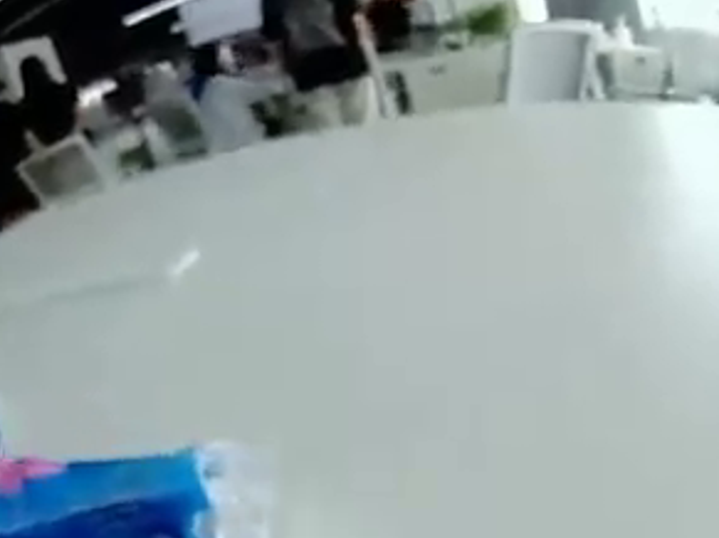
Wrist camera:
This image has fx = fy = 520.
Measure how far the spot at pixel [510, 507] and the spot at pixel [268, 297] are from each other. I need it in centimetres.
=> 20.6 centimetres.
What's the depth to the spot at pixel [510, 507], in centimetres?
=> 14.5 centimetres.
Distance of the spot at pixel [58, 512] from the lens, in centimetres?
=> 11.9 centimetres.
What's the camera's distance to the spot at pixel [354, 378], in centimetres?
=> 22.1 centimetres.
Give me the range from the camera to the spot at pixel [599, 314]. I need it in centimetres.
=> 23.4 centimetres.
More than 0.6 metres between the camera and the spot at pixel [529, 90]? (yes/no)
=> Yes.
